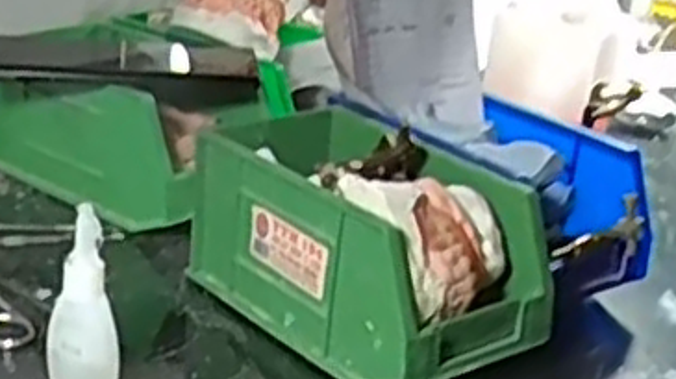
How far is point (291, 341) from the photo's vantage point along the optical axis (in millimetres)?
558

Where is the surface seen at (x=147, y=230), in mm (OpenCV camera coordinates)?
(-110, 23, 655)

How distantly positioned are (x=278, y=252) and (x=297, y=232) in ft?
0.06

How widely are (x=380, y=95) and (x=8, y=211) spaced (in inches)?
9.30

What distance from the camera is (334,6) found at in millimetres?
639

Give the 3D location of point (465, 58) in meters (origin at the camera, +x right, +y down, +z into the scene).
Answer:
(0.077, -0.079, 0.698)

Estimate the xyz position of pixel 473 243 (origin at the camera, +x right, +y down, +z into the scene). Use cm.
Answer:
(6.3, 2.5, 53.5)

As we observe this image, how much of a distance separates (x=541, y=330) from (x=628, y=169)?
0.423 ft

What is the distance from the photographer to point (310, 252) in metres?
0.54

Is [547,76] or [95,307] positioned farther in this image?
[547,76]

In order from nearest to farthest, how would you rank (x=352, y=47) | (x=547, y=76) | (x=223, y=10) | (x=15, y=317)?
(x=15, y=317) → (x=352, y=47) → (x=223, y=10) → (x=547, y=76)

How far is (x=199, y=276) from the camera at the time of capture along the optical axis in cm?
60.8

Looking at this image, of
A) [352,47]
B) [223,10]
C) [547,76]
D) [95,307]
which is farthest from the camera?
[547,76]

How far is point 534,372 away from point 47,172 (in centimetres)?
32.5

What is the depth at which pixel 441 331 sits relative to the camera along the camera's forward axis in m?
0.51

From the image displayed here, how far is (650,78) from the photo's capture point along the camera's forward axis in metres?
1.06

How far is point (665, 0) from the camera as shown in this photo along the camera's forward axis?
1242mm

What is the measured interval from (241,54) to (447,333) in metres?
0.27

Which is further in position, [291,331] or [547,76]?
[547,76]

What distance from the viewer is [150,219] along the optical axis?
0.65 meters

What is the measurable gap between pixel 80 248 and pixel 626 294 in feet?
1.07

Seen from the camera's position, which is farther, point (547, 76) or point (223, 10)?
point (547, 76)

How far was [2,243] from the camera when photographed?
62.1cm
